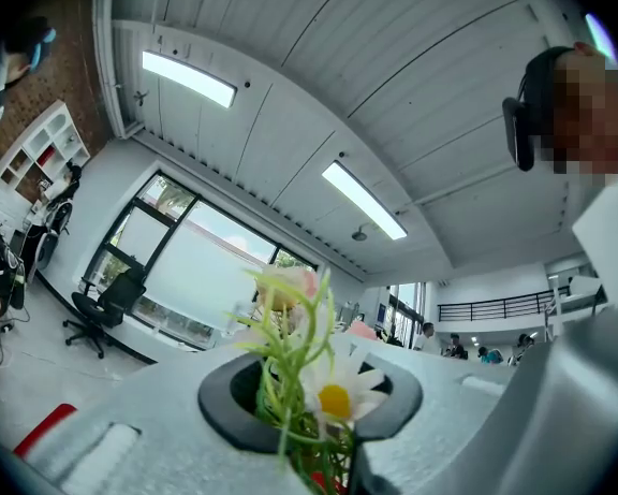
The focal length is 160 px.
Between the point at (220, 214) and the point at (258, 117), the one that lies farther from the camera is the point at (220, 214).
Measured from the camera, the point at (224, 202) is 2.43 m away.
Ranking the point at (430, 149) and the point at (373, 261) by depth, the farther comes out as the point at (373, 261).
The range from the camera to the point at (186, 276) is 2.12 m.
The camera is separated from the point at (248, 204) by 2.51 m.
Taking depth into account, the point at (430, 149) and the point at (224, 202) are 2.79 m apart.
